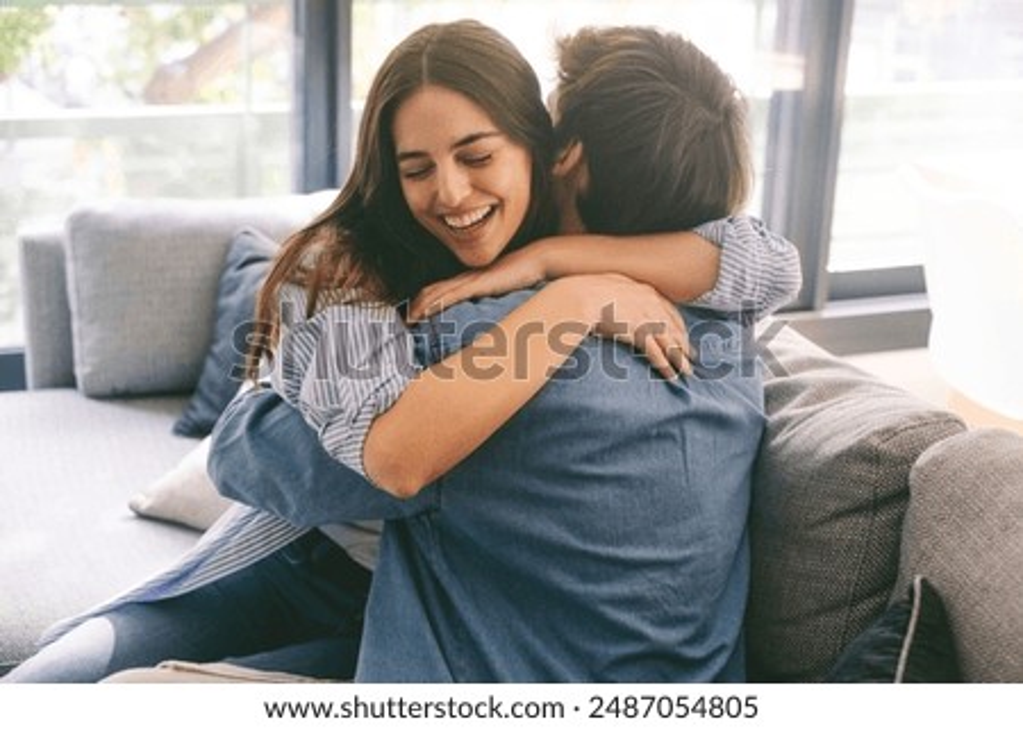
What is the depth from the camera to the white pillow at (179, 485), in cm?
181.2
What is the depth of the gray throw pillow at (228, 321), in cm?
207.4
